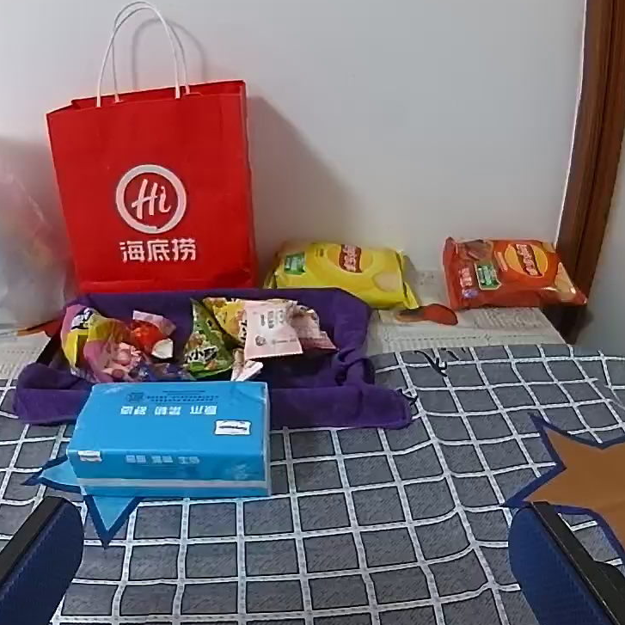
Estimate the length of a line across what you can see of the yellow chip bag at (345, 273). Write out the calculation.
True span ≈ 16.5 cm
Edge pixels: (274, 266), (405, 280)
Span in the image = √((405 − 274)² + (280 − 266)²) = 132 px
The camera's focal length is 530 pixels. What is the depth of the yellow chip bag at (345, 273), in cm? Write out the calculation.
Depth = focal length × true span / span in the image = 530 × 16.5 / 132 = 66.2 cm
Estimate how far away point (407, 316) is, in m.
0.646
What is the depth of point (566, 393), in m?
0.506
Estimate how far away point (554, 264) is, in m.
0.667
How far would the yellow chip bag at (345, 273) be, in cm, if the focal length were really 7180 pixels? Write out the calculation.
Depth = focal length × true span / span in the image = 7180 × 16.5 / 132 = 897.5 cm
